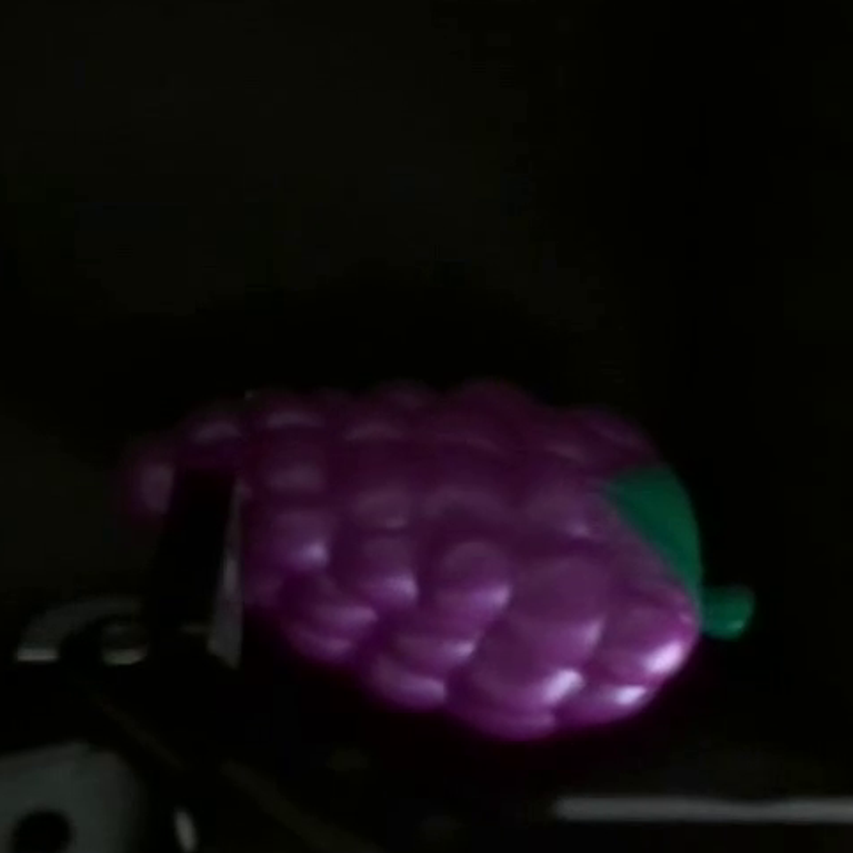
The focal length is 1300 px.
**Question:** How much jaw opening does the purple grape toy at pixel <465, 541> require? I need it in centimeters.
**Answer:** 4.5 centimetres

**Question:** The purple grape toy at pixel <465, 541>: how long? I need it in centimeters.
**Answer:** 9.2 centimetres

